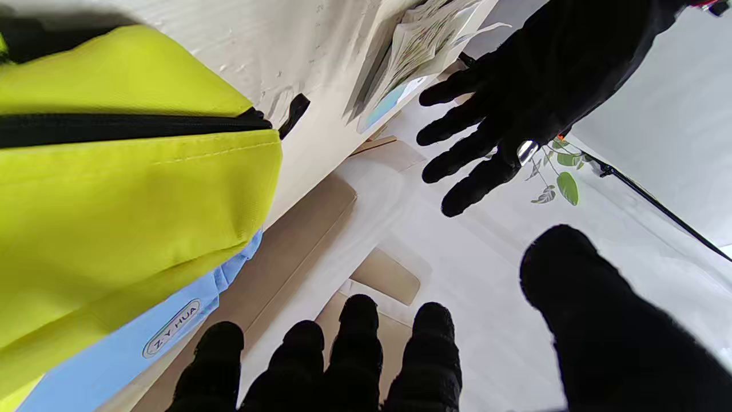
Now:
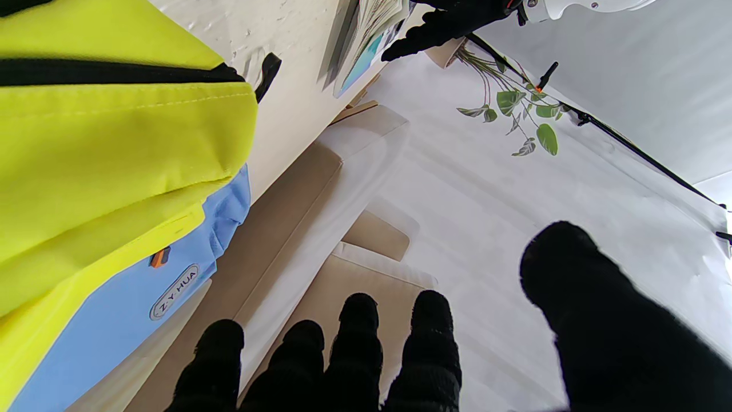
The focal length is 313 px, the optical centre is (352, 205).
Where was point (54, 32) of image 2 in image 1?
[72, 82]
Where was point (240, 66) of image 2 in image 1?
[267, 105]
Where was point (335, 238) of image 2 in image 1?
[343, 275]
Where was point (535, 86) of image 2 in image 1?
[557, 133]
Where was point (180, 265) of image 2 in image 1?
[182, 301]
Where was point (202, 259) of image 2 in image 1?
[205, 294]
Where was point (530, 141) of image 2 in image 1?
[550, 188]
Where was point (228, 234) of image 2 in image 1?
[235, 269]
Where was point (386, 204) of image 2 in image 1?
[399, 243]
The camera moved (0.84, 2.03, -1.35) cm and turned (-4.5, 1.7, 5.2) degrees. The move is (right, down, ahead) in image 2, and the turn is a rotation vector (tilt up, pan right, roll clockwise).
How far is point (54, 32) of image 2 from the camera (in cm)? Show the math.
In image 1: (72, 82)
Lens distortion: too large to triangulate
Estimated depth ~ 9.8 cm
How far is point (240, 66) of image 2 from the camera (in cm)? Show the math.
In image 1: (267, 105)
Lens distortion: small
Corrected for the turn = (267, 105) rotated by (4.5, -1.7, -5.2) degrees = (244, 85)
Parallax in y = 85 - 66 = 19 px
Pixels from centre = 85 - 205 = -120 px
Depth = (focal length * move down - pixels from centre * move ahead) / parallax = (313 * 2.03 - (-120) * (-1.35)) / 19 = (635.39 - 162) / 19 = 473.39 / 19 = 24.9 cm
